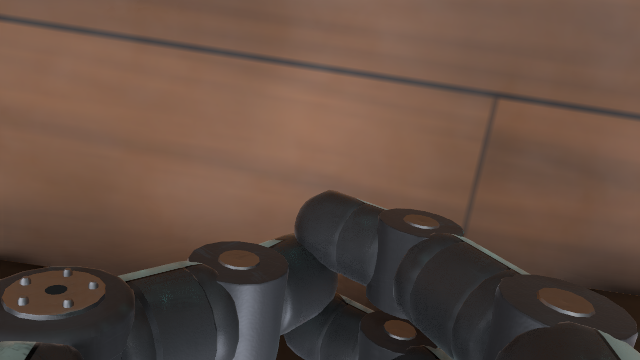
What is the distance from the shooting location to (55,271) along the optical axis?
0.098m

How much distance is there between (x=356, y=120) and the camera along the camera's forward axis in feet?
0.724

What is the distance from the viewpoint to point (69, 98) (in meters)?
0.221

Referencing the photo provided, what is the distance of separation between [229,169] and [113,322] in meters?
0.143

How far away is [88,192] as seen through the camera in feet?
0.763

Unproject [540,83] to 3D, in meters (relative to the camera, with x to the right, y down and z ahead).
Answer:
(0.093, -0.041, 0.215)

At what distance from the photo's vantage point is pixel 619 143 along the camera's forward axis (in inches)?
8.68

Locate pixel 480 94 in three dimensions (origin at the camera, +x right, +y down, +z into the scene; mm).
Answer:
(68, -36, 216)

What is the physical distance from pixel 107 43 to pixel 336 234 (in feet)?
0.475

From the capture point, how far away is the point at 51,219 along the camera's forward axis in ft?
0.776

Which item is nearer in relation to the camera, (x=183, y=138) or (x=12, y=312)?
(x=12, y=312)

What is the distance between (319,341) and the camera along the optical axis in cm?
13.8

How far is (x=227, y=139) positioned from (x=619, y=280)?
19.2cm

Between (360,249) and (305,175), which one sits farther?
(305,175)

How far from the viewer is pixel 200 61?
0.708 feet

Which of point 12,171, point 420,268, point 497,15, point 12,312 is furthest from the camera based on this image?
point 12,171

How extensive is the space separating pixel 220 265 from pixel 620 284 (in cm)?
20.5

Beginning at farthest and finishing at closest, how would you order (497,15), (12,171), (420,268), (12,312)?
1. (12,171)
2. (497,15)
3. (420,268)
4. (12,312)

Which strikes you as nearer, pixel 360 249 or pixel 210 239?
pixel 360 249

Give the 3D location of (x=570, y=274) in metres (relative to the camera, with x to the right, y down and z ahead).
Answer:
(0.117, 0.044, 0.237)

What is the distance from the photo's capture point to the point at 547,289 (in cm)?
9.4

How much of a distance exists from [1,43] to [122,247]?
10.2cm

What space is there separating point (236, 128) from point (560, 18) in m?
0.142
